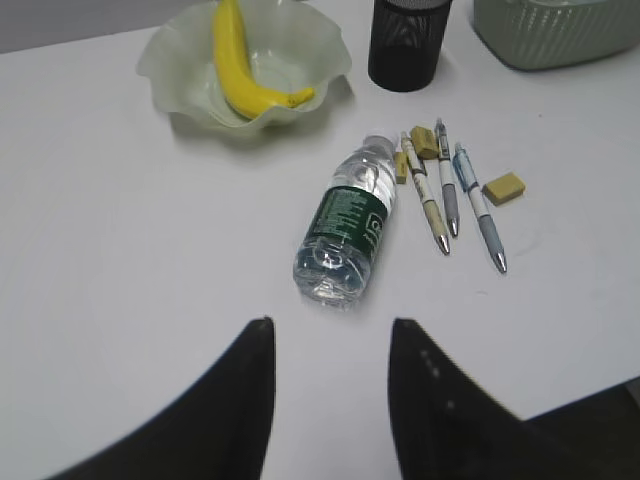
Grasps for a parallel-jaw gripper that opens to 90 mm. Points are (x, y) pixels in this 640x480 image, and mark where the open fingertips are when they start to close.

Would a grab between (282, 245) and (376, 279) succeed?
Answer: No

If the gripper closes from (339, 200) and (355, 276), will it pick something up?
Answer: No

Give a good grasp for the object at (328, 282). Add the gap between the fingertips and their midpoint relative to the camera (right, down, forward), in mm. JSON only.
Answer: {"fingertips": [[317, 190], [404, 214]], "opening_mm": 79, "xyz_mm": [34, -17, 423]}

